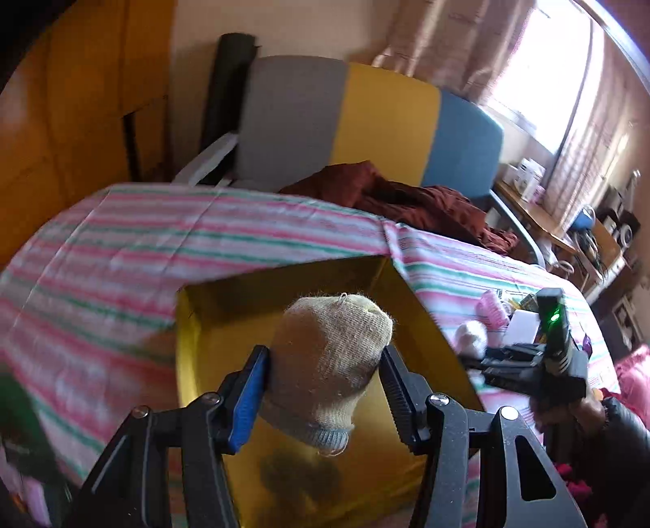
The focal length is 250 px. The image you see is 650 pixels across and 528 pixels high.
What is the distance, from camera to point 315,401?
11.1cm

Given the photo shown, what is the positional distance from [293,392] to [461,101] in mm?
1162

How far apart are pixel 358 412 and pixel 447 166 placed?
3.296ft

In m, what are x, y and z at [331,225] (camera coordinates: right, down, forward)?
(0.014, -0.108, 0.453)

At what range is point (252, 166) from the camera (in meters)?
0.89

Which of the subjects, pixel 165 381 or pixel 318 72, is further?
pixel 318 72

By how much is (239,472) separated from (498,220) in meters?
1.67

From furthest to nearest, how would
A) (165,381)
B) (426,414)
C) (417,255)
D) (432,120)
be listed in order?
(432,120), (417,255), (165,381), (426,414)

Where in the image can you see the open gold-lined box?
(423, 321)

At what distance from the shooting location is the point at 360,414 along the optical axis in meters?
0.24

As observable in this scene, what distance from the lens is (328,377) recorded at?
111 mm

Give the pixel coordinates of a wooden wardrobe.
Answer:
(81, 102)

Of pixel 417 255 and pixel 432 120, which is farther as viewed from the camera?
pixel 432 120

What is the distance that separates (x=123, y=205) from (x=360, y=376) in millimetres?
597

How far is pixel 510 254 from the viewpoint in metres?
0.65

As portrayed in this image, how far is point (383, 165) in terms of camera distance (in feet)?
2.89

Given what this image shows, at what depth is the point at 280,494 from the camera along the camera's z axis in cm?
17.3

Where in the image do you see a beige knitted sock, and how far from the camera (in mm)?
[329, 358], 113 mm

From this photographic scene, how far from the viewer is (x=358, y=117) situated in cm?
77.3

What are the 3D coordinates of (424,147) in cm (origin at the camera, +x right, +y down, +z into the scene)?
(39.9, -54.4, 82.6)
